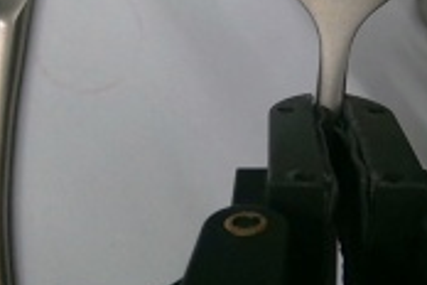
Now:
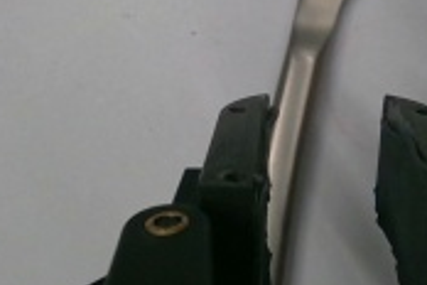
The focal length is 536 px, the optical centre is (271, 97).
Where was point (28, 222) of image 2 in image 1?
out of view
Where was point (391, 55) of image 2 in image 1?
[77, 13]
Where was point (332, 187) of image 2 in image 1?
[39, 116]
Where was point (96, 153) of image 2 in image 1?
out of view
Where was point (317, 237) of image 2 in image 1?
[30, 152]
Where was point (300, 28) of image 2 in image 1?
out of view
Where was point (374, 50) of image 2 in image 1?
[65, 10]
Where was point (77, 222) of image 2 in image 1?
out of view
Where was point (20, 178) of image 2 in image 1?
out of view
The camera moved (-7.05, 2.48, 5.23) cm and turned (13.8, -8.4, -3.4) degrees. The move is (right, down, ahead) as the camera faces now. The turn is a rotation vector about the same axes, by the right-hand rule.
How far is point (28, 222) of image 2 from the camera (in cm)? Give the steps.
In image 1: out of view, so can't triangulate
Depth ~ 14.9 cm
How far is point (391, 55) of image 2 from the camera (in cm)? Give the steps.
In image 1: (77, 13)
Lens distortion: small
Without the rotation = (77, 13) rotated by (-13.8, 8.4, 3.4) degrees = (165, 135)
Parallax in x = 165 - 391 = -226 px
Pixels from centre = 165 - 271 = -106 px
Depth = (focal length * move right - pixels from centre * move ahead) / parallax = (536 * (-7.05) - (-106) * 5.23) / (-226) = (-3778.8 - (-554.38)) / (-226) = -3224.42 / (-226) = 14.3 cm
